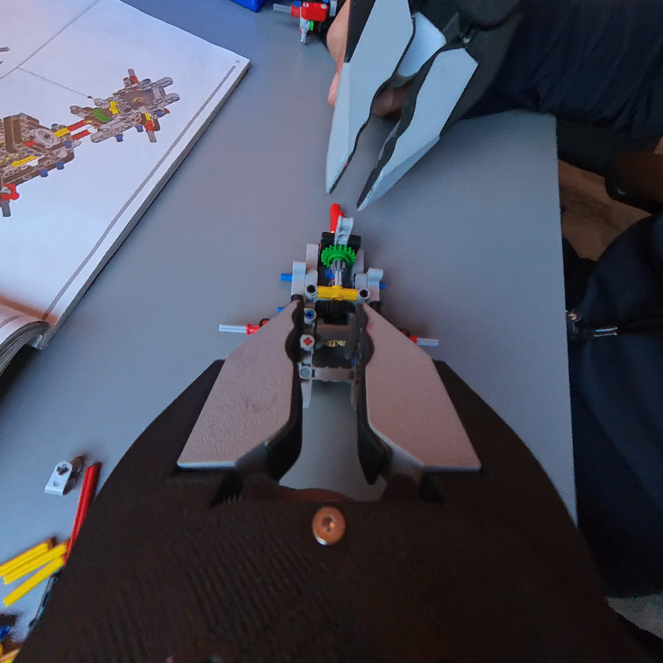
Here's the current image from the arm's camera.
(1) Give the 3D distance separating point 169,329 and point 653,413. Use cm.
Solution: 34.2 cm
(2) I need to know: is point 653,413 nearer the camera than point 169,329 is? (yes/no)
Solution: no
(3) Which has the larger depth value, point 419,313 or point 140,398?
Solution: point 419,313
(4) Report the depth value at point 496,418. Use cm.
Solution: 7.4 cm
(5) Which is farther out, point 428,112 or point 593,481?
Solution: point 593,481
